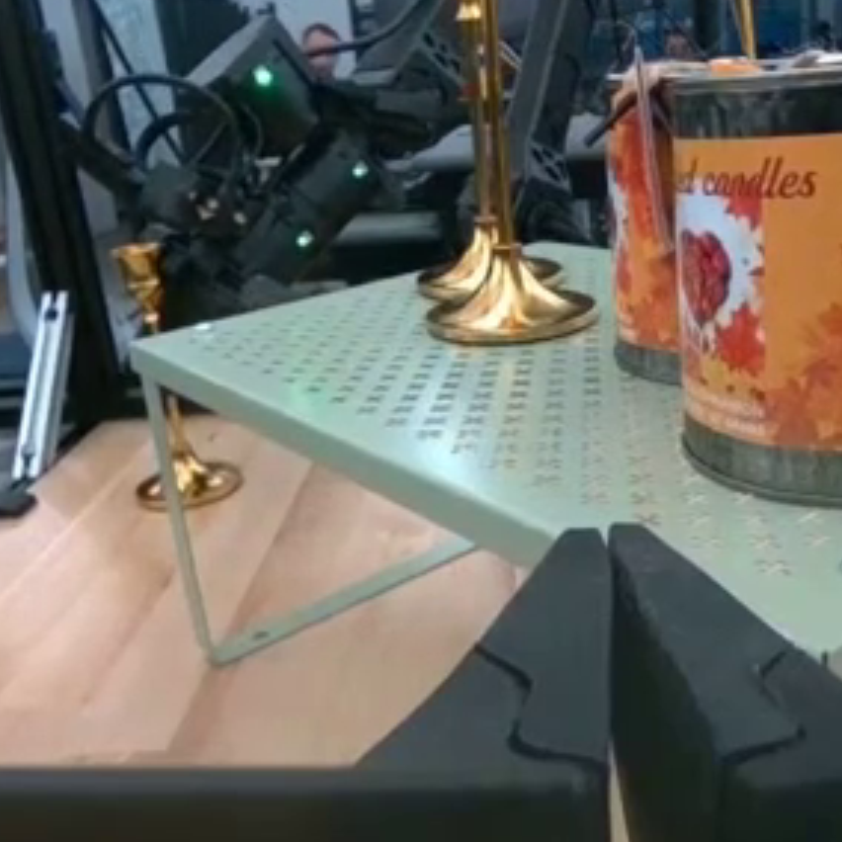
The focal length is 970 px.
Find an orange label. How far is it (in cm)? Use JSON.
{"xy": [769, 191], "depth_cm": 17.1}
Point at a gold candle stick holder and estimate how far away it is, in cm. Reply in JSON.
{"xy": [209, 481], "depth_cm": 62.9}
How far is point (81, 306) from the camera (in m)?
0.749
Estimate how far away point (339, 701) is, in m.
0.406
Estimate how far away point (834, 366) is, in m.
0.177
